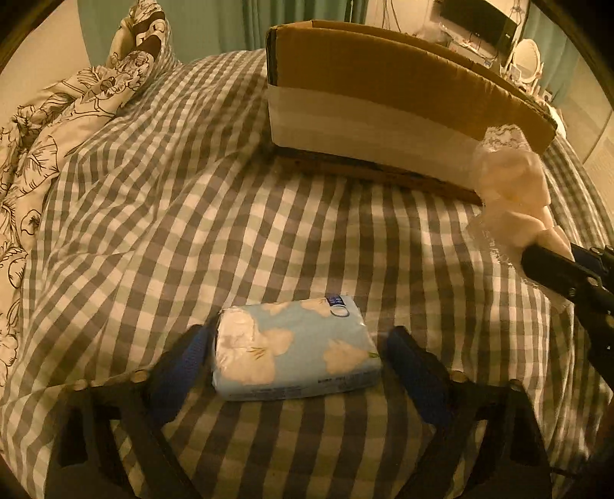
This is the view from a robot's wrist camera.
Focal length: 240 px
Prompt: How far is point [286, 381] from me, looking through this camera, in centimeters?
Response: 8 centimeters.

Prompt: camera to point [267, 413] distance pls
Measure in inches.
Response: 3 inches.

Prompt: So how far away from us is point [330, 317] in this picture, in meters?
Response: 0.11 meters.

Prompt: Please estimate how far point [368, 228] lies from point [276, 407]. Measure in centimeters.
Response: 12 centimeters.

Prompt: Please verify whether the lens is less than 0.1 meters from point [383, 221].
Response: No.

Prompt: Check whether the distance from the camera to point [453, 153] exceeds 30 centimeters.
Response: No.

